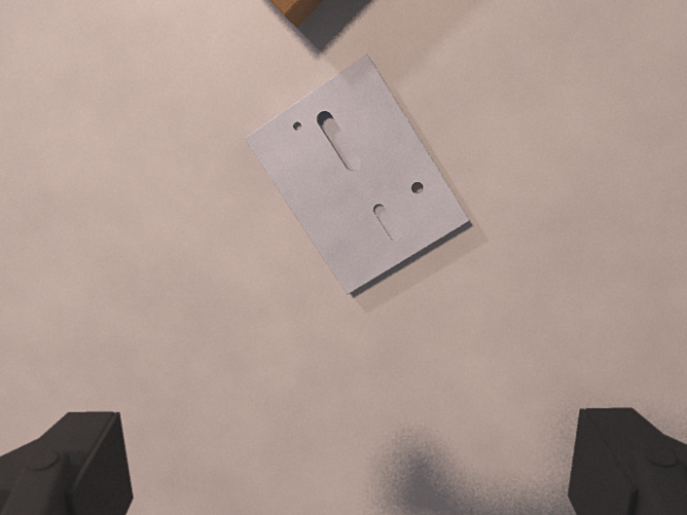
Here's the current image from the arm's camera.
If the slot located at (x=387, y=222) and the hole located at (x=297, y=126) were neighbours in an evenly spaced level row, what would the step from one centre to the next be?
About 68 mm
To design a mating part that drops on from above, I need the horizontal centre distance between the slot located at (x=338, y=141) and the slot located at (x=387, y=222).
About 49 mm
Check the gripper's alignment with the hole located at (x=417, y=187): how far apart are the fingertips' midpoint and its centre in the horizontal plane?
About 37 mm
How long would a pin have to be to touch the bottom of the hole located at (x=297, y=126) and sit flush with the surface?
About 5 mm
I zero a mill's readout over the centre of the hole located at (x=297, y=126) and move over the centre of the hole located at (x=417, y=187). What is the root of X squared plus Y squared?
About 69 mm
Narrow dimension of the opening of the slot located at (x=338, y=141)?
About 8 mm
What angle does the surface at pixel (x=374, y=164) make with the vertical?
About 90°
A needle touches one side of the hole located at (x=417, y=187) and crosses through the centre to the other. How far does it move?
About 6 mm
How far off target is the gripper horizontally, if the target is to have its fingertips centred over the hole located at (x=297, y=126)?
About 76 mm
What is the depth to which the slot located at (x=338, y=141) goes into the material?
About 8 mm
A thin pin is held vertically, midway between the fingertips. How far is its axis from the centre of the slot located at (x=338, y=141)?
About 59 mm
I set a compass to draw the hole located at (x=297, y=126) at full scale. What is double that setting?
About 4 mm
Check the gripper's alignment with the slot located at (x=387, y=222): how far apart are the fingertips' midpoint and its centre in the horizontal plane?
About 14 mm
